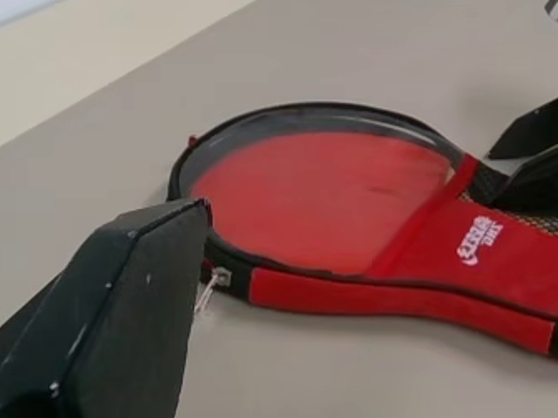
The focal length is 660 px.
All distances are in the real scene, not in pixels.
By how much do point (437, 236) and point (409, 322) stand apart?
5.3 centimetres

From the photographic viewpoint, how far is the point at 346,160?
43.0 cm

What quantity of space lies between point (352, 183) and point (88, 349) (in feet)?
1.154

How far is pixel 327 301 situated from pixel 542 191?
14.4 centimetres

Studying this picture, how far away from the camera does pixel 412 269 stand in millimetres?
337

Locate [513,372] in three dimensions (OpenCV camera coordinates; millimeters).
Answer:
(107, 75, 295)

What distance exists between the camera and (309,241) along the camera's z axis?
0.369m

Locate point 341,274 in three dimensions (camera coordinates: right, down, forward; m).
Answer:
(0.033, 0.034, 0.345)

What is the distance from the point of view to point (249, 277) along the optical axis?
0.342 metres

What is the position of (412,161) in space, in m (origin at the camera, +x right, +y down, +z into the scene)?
(0.086, -0.031, 0.421)

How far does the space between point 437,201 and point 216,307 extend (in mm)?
137

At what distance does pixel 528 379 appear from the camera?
0.953ft

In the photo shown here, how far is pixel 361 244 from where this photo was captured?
14.27 inches

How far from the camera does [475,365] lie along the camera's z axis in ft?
0.987

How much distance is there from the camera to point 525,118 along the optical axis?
0.406 m

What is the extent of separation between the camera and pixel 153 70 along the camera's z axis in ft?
2.027

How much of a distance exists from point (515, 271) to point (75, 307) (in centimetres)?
28.6

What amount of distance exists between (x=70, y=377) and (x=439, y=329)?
0.279 m
